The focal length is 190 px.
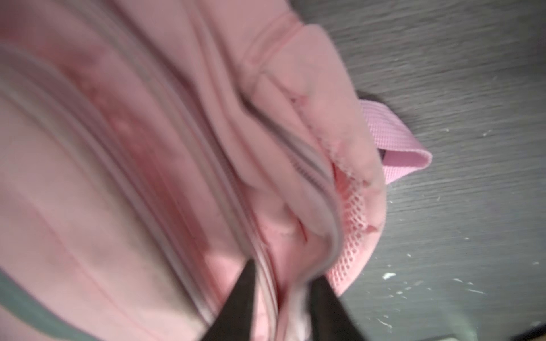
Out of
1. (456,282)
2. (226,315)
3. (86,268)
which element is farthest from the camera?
(456,282)

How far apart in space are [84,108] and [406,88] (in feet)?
0.484

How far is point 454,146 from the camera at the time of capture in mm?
117

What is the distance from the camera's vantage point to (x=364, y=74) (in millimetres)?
101

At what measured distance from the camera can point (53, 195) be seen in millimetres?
74

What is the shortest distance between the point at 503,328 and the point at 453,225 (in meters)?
0.171

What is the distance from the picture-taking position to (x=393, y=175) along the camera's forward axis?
119 millimetres

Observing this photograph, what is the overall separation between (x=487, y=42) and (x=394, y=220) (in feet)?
0.353

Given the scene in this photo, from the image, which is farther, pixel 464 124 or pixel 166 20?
pixel 464 124

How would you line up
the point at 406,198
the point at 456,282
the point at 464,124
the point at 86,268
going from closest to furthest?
the point at 86,268
the point at 464,124
the point at 406,198
the point at 456,282

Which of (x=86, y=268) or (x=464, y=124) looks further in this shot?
(x=464, y=124)

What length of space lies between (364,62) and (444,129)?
6.3cm

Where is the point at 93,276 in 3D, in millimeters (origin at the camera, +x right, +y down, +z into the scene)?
(-85, 49, 89)

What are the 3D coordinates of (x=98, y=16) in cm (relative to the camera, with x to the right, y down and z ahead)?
(-6.6, -5.1, 7.0)

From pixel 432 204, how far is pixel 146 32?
7.33 inches

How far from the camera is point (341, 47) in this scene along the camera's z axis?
0.095 m

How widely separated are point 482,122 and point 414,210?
0.063 metres

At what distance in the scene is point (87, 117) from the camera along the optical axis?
0.237 ft

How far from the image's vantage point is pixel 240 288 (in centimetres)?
7.5

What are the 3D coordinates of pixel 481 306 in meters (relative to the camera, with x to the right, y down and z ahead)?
(0.198, 0.129, 0.185)

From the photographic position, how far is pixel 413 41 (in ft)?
0.309

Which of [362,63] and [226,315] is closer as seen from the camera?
[226,315]

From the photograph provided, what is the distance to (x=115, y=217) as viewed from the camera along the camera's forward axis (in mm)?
77
